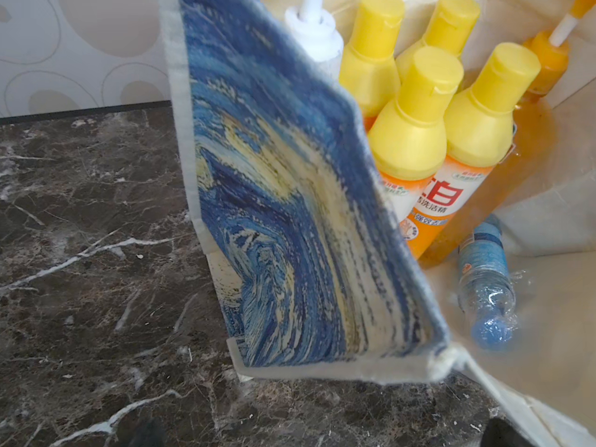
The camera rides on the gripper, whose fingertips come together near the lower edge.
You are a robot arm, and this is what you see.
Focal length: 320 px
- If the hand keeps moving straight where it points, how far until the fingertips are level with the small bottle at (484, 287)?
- 193 millimetres.
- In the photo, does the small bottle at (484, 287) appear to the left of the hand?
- No.
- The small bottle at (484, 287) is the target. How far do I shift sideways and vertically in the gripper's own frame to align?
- Right by 154 millimetres, down by 72 millimetres.
